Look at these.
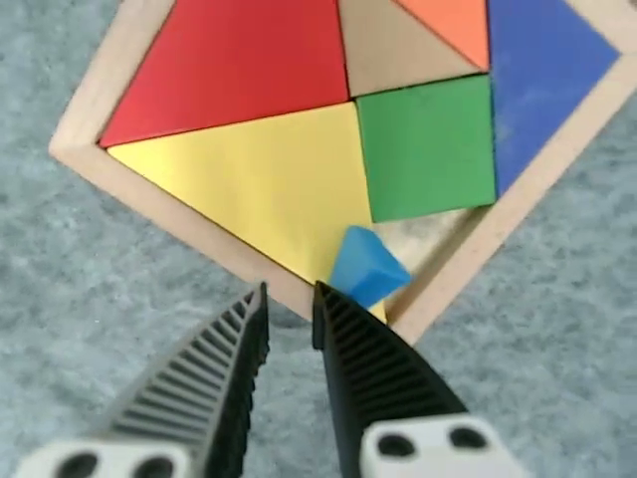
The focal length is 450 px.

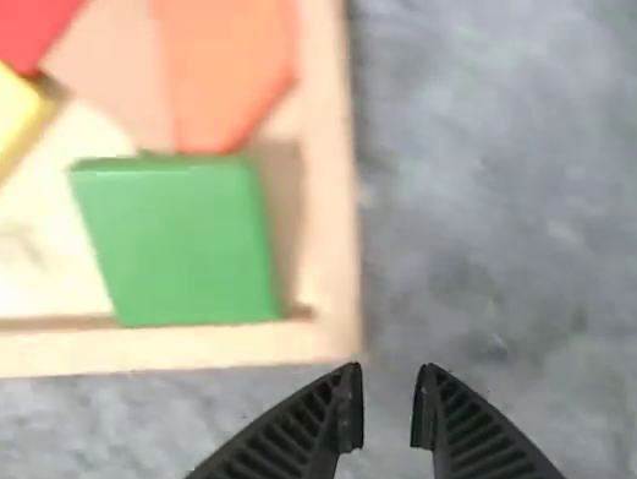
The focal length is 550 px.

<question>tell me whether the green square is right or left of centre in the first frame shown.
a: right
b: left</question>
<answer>a: right</answer>
